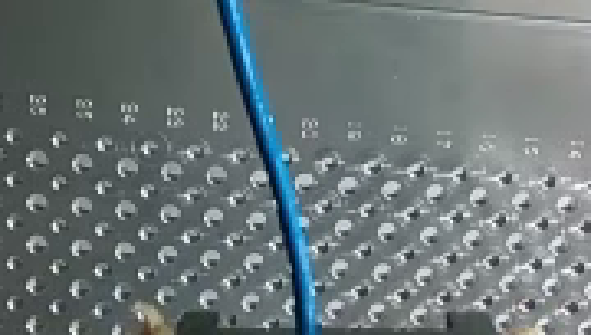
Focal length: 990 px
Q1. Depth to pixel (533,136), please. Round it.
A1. approx. 44cm

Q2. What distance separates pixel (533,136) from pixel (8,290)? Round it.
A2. approx. 25cm

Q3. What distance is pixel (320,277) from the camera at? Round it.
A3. approx. 46cm

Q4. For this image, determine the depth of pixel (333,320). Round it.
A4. approx. 46cm

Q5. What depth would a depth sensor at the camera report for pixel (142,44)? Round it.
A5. approx. 43cm

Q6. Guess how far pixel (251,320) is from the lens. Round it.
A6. approx. 46cm

